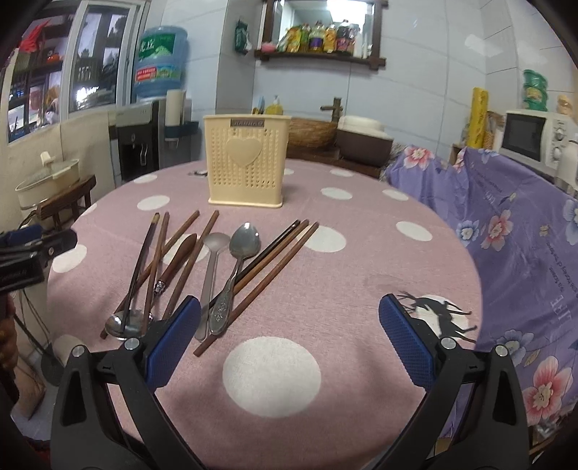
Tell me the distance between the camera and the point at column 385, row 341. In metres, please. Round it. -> The camera is 0.16 m from the point at column 385, row 341.
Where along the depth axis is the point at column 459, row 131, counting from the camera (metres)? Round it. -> Around 0.94 m.
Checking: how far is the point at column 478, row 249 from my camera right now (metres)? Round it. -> Around 0.59 m.
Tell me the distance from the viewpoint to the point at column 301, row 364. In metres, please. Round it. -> The camera is 0.15 m from the point at column 301, row 364.
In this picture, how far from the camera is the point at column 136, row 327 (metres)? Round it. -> The point at column 136, row 327 sits about 0.14 m away.
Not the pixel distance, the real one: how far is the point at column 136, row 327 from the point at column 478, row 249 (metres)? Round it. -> The distance is about 0.94 m.
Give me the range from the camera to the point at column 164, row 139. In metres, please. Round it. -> It's 0.84 m away.
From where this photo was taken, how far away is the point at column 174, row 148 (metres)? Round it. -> The point at column 174, row 148 sits about 0.88 m away.
